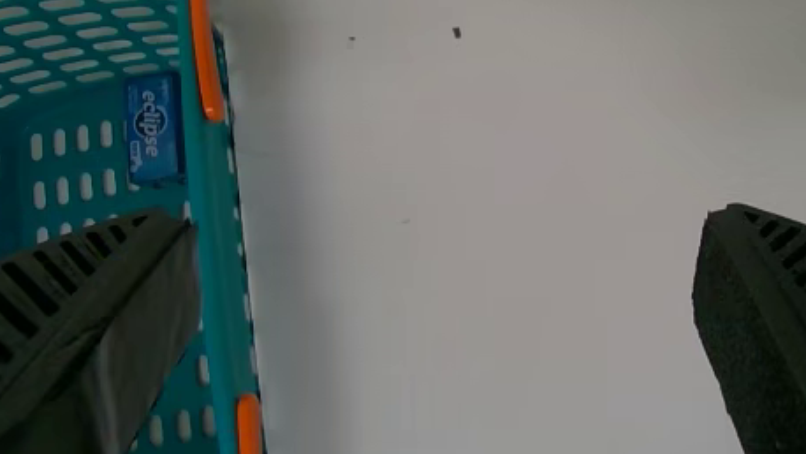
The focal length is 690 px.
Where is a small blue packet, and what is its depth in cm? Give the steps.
Position in the image: (155, 127)
Opposite edges: (151, 75), (157, 184)
Apparent span = √((157 − 151)² + (184 − 75)²) = 109 px
Real span ≈ 8.0 cm
Depth = focal length × real span ÷ apparent span = 690 × 8.0 ÷ 109 = 50.6 cm
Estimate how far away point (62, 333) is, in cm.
8.1
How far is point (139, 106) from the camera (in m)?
0.493
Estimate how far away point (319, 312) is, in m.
0.354
